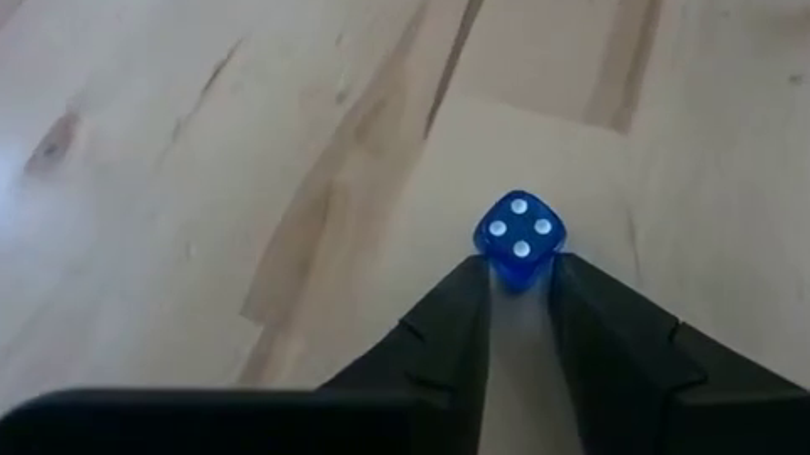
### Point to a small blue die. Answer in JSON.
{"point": [519, 236]}

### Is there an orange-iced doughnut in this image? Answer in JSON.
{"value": false}

